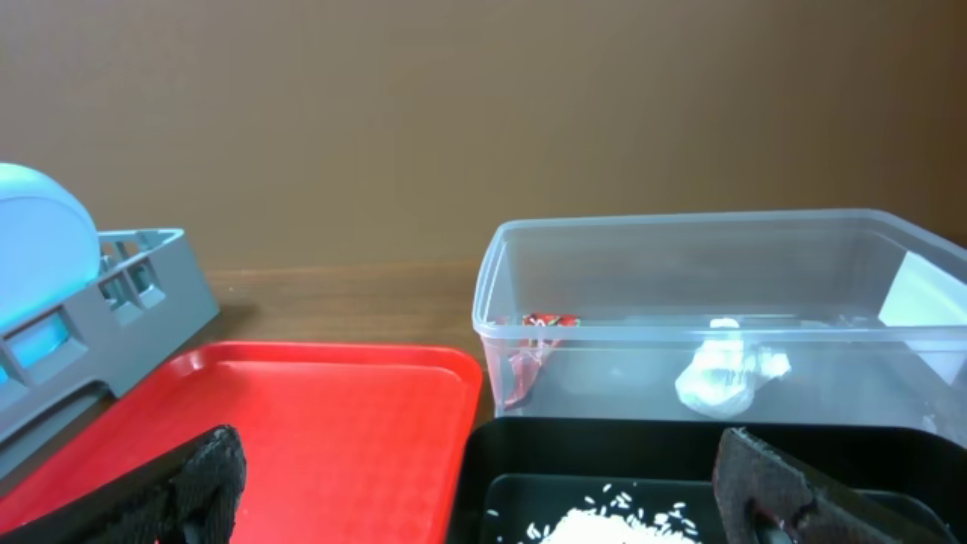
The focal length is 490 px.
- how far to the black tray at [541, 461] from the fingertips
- Estimated at 238 millimetres.
